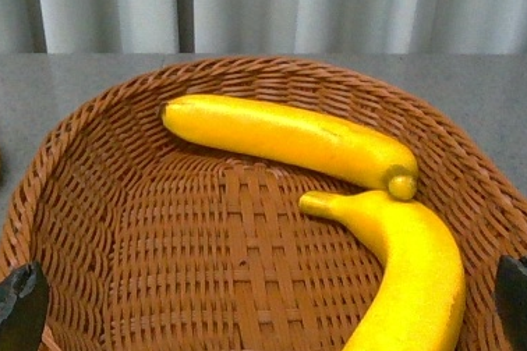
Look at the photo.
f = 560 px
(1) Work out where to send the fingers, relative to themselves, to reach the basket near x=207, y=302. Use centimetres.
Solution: left 1.0 cm, down 14.7 cm, forward 13.7 cm
